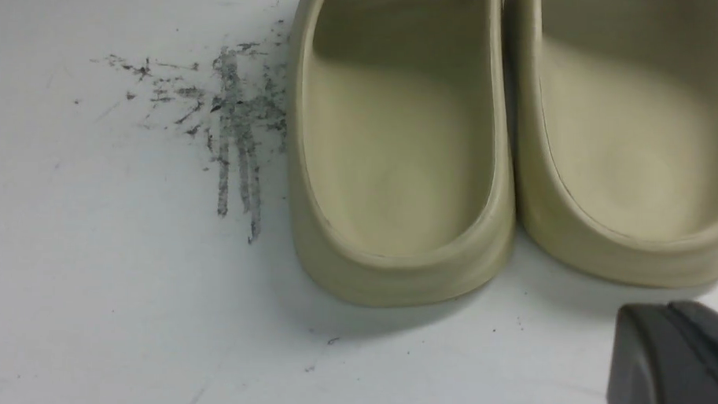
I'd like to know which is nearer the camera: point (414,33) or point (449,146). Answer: Closer: point (449,146)
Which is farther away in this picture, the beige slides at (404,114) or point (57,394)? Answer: Farther: the beige slides at (404,114)
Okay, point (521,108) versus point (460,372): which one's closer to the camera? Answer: Point (460,372), it seems.
